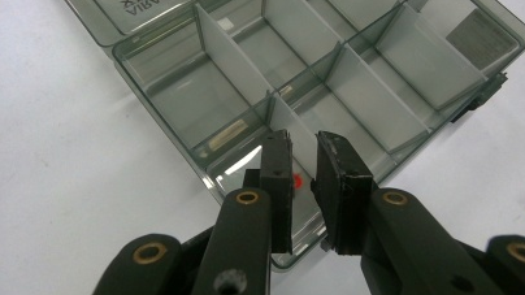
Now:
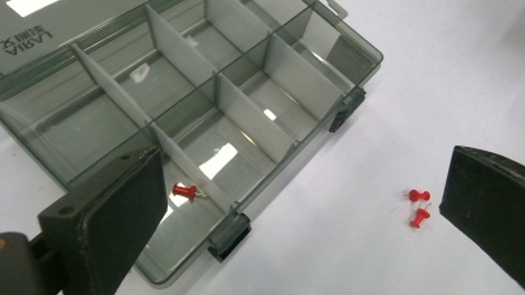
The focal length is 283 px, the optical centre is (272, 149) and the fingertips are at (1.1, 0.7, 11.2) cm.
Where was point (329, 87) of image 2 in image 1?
[466, 69]
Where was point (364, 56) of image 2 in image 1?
[504, 35]
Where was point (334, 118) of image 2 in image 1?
[466, 106]
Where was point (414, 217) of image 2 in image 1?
out of view
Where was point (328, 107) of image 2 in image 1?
[454, 92]
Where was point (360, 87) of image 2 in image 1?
[501, 72]
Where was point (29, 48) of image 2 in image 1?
[147, 9]
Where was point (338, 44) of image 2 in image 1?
[469, 20]
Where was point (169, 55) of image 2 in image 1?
[278, 23]
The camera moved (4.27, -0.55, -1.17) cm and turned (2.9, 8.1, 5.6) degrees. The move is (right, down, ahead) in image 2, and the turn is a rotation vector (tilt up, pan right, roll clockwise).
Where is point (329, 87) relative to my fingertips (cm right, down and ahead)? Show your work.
Same point in image 1: (466, 69)
Lens distortion: small
Corrected for the turn = (466, 69) rotated by (-2.9, -8.1, -5.6) degrees = (403, 75)
Parallax in x = 403 - 329 = 74 px
Pixels from centre = 403 - 272 = 131 px
Depth = (focal length * move right - pixels from centre * move ahead) / parallax = (283 * 4.27 - 131 * (-1.17)) / 74 = (1208.41 - (-153.27)) / 74 = 1361.68 / 74 = 18.4 cm
Right of the camera = (x - centre x) * depth / focal length = (329 - 272) * 18.4 / 283 = 3.7 cm
Down from the camera = (y - centre y) * depth / focal length = (87 - 149) * 18.4 / 283 = -4.0 cm
Offset = (right, down, depth) - fingertips = (3.7, -4.0, 18.4) - (1.1, 0.7, 11.2) = (2.6, -4.7, 7.2) cm
Between the fingers? no
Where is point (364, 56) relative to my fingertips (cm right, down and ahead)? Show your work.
Same point in image 1: (504, 35)
Lens distortion: small
Corrected for the turn = (504, 35) rotated by (-2.9, -8.1, -5.6) degrees = (430, 43)
Parallax in x = 430 - 364 = 66 px
Pixels from centre = 430 - 272 = 158 px
Depth = (focal length * move right - pixels from centre * move ahead) / parallax = (283 * 4.27 - 158 * (-1.17)) / 66 = (1208.41 - (-184.86)) / 66 = 1393.27 / 66 = 21.1 cm
Right of the camera = (x - centre x) * depth / focal length = (364 - 272) * 21.1 / 283 = 6.9 cm
Down from the camera = (y - centre y) * depth / focal length = (56 - 149) * 21.1 / 283 = -6.9 cm
Offset = (right, down, depth) - fingertips = (6.9, -6.9, 21.1) - (1.1, 0.7, 11.2) = (5.8, -7.6, 9.9) cm
Between the fingers? no
